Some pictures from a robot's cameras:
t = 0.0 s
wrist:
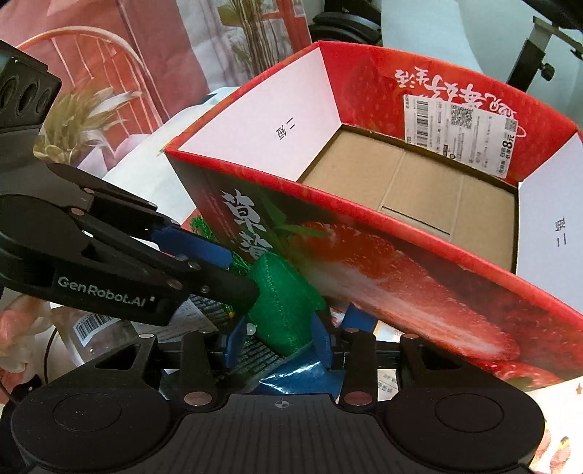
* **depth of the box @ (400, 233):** 96 mm
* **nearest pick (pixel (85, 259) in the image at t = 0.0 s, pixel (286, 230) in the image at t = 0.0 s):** Pixel (85, 259) in the image at t = 0.0 s
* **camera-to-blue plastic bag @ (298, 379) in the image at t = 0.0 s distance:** 130 mm
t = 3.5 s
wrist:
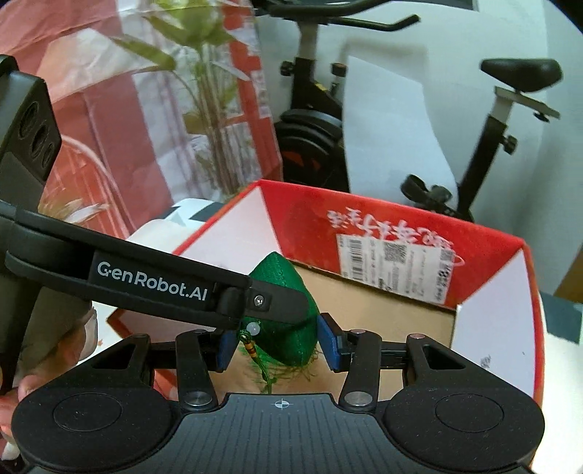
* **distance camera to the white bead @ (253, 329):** 151 mm
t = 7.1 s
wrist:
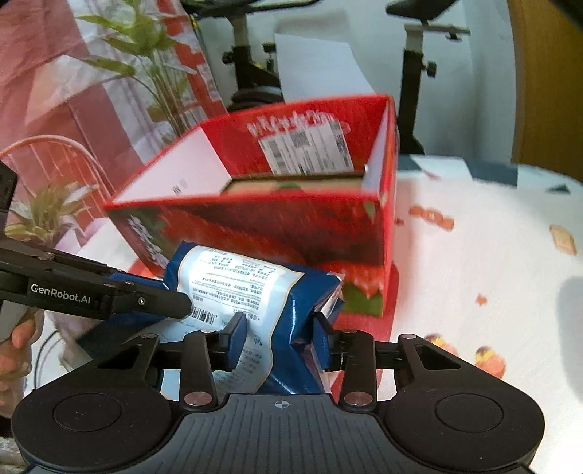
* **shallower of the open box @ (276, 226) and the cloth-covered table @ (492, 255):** The open box
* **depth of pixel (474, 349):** 169 mm
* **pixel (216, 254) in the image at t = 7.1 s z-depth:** 191 mm
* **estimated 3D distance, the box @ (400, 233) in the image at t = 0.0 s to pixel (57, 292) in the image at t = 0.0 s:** 125 mm
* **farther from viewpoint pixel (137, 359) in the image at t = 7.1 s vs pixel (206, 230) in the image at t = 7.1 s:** Pixel (206, 230) in the image at t = 7.1 s
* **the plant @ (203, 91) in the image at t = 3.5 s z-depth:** 525 mm
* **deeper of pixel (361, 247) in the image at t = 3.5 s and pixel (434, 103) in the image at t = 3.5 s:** Pixel (434, 103) in the image at t = 3.5 s
